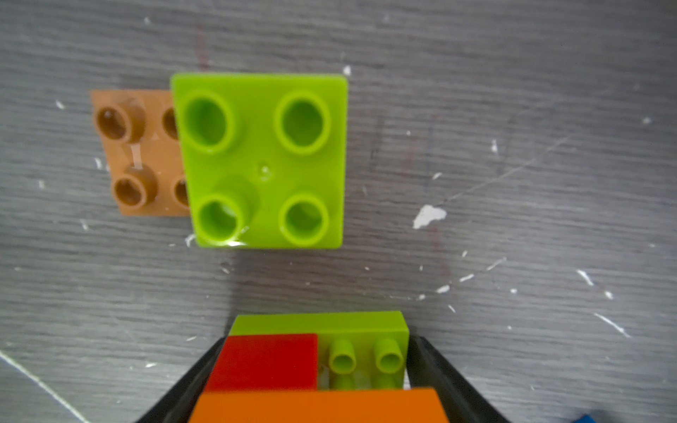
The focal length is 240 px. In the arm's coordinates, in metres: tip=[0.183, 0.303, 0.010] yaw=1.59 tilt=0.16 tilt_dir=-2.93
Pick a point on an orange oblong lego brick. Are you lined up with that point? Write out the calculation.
Orange oblong lego brick: at (135, 125)
Spot straight below the gripper: (331, 347)
Error right in the image: about -0.048 m
Error up in the image: about 0.078 m
Image right, in the arm's axes = (cos(yaw), sin(yaw)) = (cos(1.59), sin(1.59)) = (-0.019, 1.000)
Image up, in the arm's axes = (-sin(yaw), cos(yaw)) = (-1.000, -0.019)
Move = error right * image right + error up * image up = -0.048 * (-0.019, 1.000) + 0.078 * (-1.000, -0.019) = (-0.077, -0.049) m
Goal = tip + move = (0.183, 0.303) + (-0.077, -0.049) = (0.106, 0.254) m
Length of the move = sqrt((-0.077)^2 + (-0.049)^2) = 0.091 m
Lined up (within 0.02 m)? 0.091 >= 0.02, so no
